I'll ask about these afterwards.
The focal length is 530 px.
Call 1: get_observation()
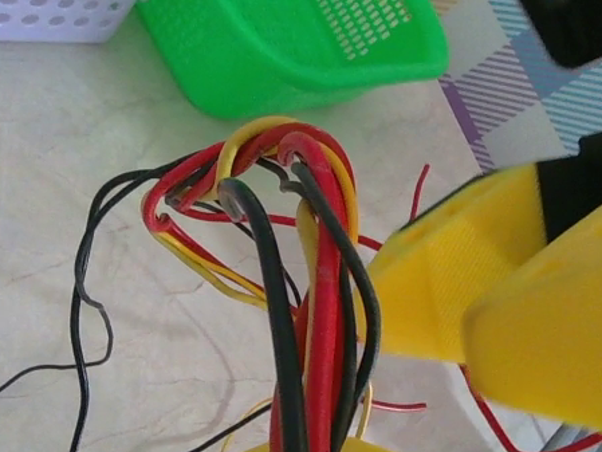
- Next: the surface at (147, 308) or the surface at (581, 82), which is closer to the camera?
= surface at (147, 308)
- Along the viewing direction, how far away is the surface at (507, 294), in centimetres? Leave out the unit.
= 7.2
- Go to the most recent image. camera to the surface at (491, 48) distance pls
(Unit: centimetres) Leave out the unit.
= 70.3
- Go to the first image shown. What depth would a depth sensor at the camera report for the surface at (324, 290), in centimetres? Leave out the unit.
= 6.3
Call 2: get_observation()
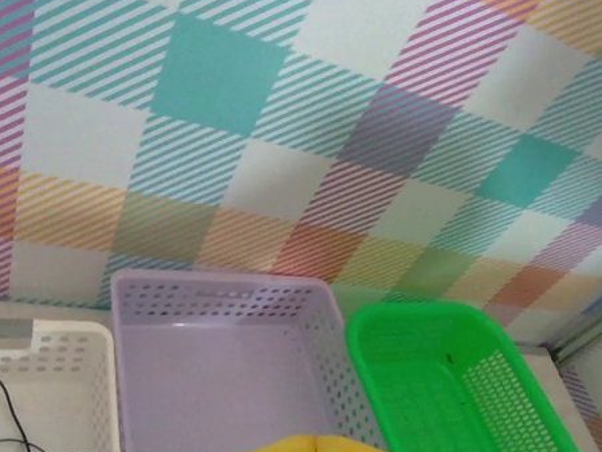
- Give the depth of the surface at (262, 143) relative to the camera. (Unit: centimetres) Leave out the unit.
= 47.8
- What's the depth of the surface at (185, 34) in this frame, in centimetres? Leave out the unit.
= 39.4
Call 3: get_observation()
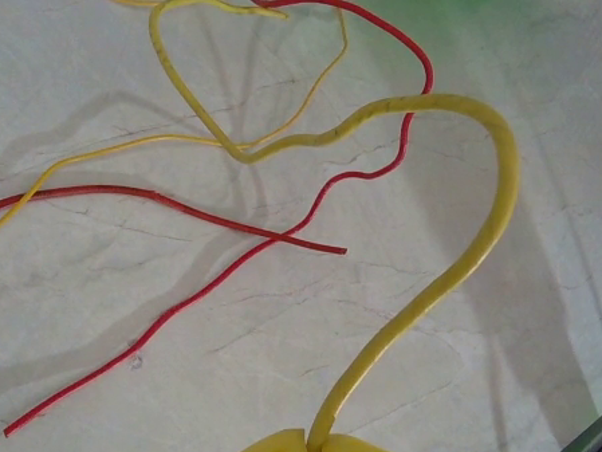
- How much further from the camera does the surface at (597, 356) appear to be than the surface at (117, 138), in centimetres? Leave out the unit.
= 22.1
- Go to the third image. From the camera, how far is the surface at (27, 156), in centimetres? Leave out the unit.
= 19.7
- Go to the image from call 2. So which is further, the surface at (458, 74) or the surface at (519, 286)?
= surface at (519, 286)
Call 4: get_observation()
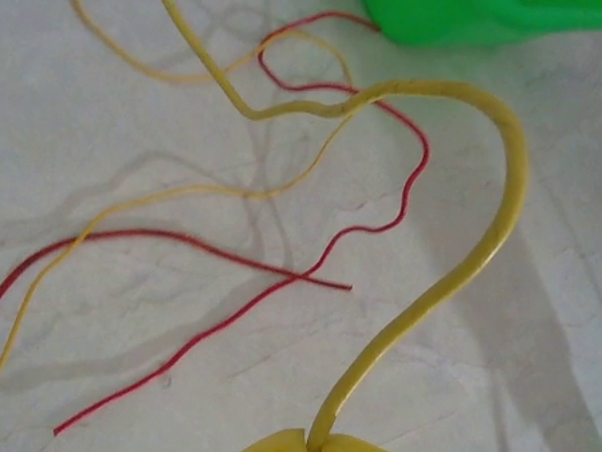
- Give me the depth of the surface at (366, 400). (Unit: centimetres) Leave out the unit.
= 30.0
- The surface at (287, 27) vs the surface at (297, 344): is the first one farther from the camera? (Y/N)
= Y.
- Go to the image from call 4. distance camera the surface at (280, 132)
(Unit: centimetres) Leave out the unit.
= 30.8
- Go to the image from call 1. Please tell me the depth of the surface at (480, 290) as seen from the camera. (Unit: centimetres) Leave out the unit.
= 12.4
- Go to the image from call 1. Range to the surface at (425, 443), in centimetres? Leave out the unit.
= 38.2
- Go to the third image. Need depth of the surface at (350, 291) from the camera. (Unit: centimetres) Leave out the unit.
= 28.1
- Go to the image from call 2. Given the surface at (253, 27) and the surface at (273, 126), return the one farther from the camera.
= surface at (273, 126)
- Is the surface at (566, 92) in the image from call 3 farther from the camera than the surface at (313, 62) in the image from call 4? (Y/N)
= Y.
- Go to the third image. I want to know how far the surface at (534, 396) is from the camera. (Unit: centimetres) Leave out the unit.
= 37.3
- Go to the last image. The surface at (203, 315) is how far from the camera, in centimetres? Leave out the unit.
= 25.5
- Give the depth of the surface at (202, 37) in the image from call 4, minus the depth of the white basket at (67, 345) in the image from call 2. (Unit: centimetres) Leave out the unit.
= -17.8
